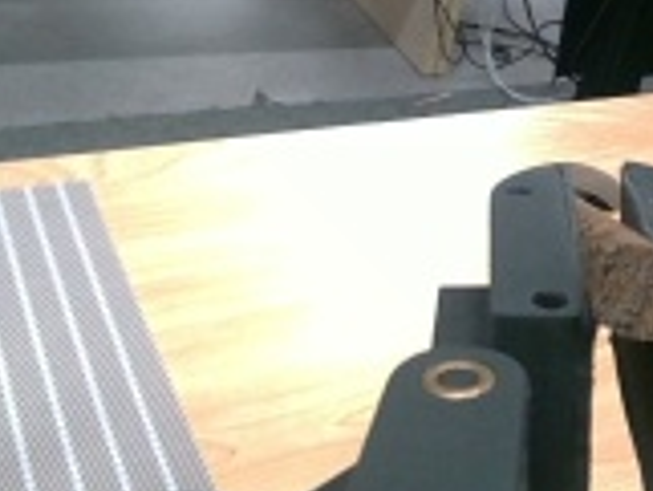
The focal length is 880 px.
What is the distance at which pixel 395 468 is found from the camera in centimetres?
6.2

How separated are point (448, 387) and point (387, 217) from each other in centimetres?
36.5

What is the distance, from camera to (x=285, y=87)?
5.719ft

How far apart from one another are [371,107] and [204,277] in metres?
1.37

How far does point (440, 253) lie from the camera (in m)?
0.42

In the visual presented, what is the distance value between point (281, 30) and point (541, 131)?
1.48m

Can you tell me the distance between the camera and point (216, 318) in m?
0.37

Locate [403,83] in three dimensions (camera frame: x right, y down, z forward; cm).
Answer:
(16.3, -33.8, 182.6)

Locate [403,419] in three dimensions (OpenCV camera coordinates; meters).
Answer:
(0.006, 0.013, 0.067)

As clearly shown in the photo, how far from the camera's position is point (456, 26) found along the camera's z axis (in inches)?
75.33

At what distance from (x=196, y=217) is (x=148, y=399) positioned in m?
0.11

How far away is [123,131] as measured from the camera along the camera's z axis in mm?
1551

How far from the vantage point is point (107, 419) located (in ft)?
1.06

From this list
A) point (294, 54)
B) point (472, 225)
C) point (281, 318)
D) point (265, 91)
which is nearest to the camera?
point (281, 318)

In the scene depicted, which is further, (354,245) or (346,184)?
(346,184)

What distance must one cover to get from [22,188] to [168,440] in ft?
0.51

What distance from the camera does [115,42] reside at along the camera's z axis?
5.884 ft

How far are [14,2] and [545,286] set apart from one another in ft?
6.38

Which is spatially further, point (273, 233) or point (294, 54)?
point (294, 54)

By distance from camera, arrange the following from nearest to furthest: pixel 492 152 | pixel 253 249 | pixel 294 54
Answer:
pixel 253 249, pixel 492 152, pixel 294 54

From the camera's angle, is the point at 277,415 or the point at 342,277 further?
the point at 342,277

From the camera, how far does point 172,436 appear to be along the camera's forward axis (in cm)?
32.1

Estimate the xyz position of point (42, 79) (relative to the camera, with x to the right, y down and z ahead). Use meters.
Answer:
(-0.484, -0.294, 1.651)
